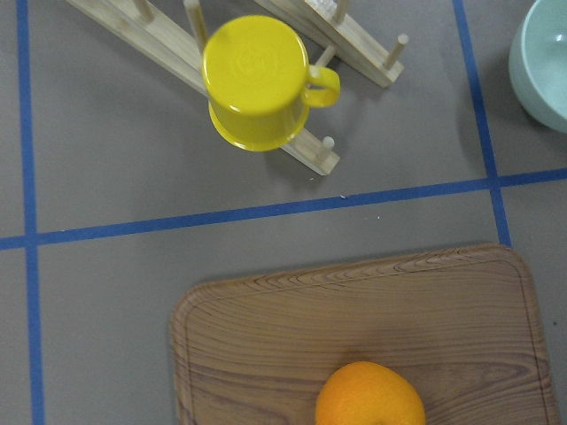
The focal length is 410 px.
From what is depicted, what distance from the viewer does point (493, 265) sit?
1.069 ft

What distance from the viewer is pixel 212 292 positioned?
307 millimetres

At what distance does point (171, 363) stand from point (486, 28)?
0.381 metres

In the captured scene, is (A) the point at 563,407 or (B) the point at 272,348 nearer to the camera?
(B) the point at 272,348

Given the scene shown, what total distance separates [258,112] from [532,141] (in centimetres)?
25.6

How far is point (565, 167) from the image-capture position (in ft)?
1.127

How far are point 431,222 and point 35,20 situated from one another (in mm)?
368

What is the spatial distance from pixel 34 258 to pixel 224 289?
152 millimetres

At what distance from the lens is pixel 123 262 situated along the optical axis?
320mm

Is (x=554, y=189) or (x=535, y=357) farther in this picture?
(x=554, y=189)

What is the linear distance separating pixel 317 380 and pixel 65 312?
19.8 cm

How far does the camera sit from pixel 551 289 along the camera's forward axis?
0.331 meters

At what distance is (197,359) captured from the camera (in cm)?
30.0

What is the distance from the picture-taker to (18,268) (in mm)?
318

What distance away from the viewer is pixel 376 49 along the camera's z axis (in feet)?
1.069

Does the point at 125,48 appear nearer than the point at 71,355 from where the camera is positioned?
No

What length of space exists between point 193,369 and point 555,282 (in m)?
0.293

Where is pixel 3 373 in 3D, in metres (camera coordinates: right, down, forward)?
(-0.211, 0.120, 0.309)

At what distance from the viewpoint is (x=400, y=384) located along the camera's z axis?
0.276 m

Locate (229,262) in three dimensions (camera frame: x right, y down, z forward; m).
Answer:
(-0.043, 0.038, 0.322)

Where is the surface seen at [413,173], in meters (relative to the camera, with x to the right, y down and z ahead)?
(0.106, -0.033, 0.337)
